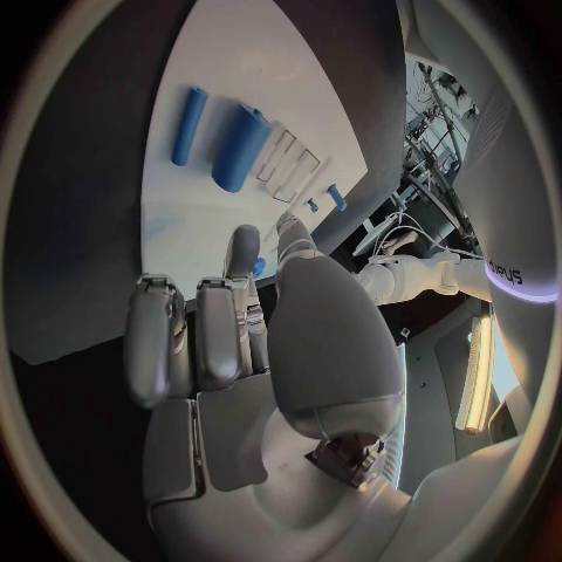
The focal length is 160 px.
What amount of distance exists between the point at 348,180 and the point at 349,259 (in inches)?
90.75

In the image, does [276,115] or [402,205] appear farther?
[402,205]

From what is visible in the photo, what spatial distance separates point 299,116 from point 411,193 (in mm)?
1545

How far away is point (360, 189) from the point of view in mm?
369

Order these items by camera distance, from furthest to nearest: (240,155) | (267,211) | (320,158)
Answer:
(267,211), (320,158), (240,155)

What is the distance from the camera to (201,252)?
22.8 centimetres

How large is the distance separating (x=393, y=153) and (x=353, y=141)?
226mm

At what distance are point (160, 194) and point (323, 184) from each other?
25.2 centimetres

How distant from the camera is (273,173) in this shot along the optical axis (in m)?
0.169

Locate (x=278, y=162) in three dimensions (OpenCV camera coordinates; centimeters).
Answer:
(0.1, -10.7, 15.9)

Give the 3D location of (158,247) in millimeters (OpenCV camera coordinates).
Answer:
(-150, -33, 164)

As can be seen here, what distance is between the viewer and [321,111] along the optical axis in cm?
13.8

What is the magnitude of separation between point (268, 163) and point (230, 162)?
55mm

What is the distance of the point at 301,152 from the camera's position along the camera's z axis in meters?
0.158

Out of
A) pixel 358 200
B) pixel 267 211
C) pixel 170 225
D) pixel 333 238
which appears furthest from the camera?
pixel 333 238

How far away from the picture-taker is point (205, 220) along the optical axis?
0.183 m

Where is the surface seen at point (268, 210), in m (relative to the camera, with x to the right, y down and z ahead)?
(-0.013, -0.090, 0.242)

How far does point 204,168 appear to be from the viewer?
12.7 centimetres

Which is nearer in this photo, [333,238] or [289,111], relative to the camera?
[289,111]

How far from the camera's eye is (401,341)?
2532 millimetres

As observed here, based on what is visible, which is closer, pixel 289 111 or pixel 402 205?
pixel 289 111

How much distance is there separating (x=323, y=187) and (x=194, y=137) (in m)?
0.231

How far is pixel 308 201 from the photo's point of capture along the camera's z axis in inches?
10.78
